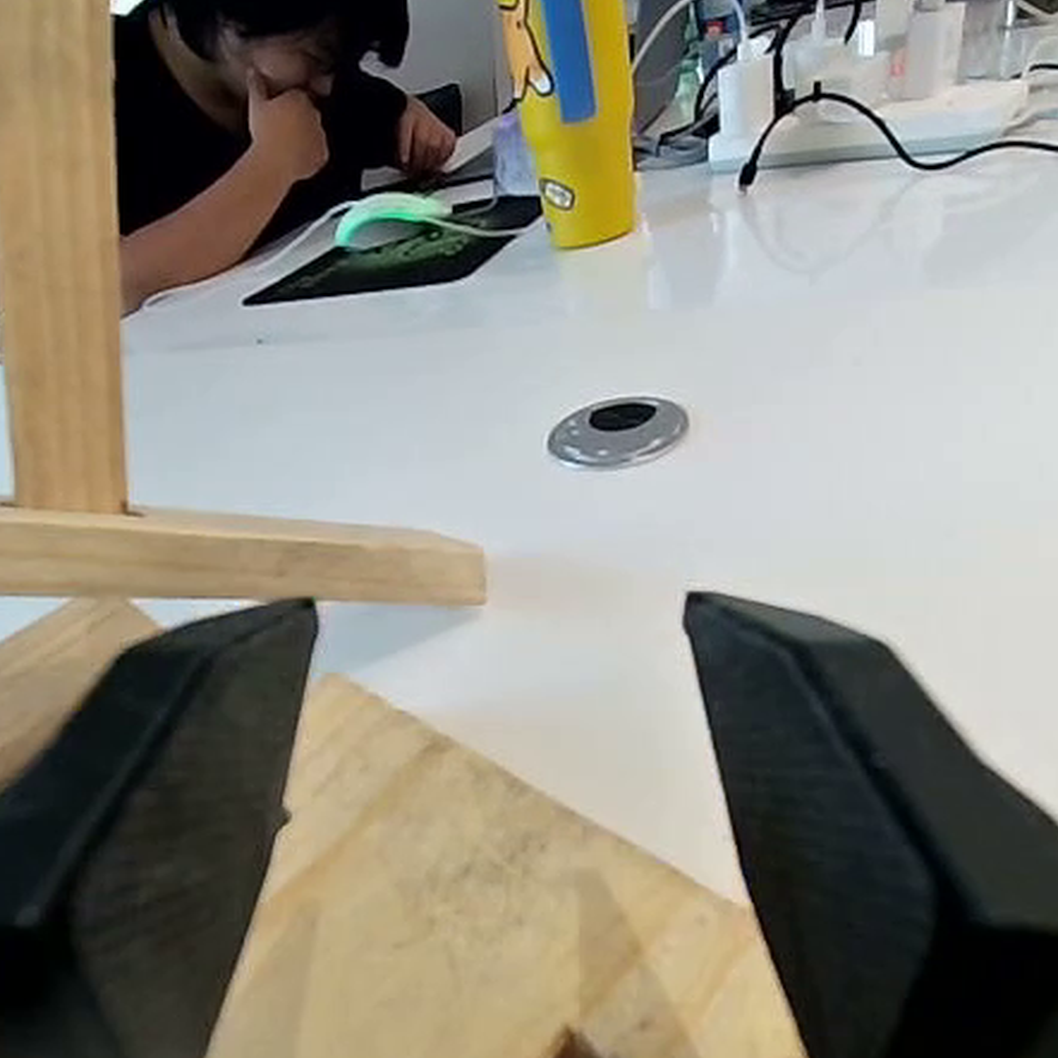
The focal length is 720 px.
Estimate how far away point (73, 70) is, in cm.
15.3
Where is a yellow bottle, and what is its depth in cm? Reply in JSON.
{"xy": [568, 41], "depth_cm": 46.3}
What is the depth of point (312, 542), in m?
0.196
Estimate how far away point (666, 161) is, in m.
0.696
